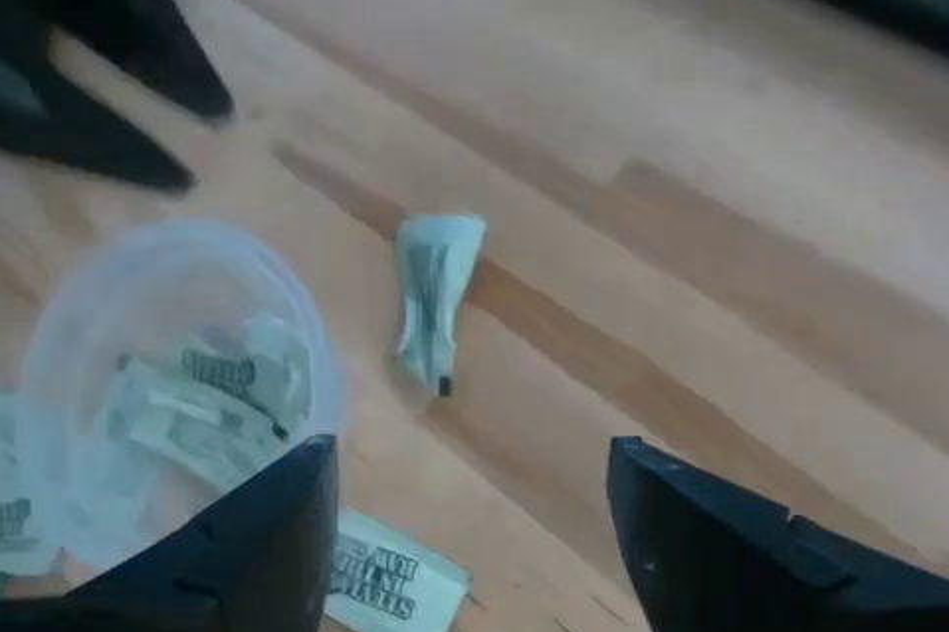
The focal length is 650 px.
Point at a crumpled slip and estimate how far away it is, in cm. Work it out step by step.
Position in the image: (430, 290)
Edges: (410, 373), (445, 214)
Size in the image = √((445 - 410)² + (373 - 214)²) = 163 px
Real size ≈ 5.7 cm
Distance = focal length × real size / size in the image = 650 × 5.7 / 163 = 22.7 cm
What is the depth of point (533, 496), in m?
0.205
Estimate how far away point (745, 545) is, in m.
0.069
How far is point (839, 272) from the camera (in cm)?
19.1
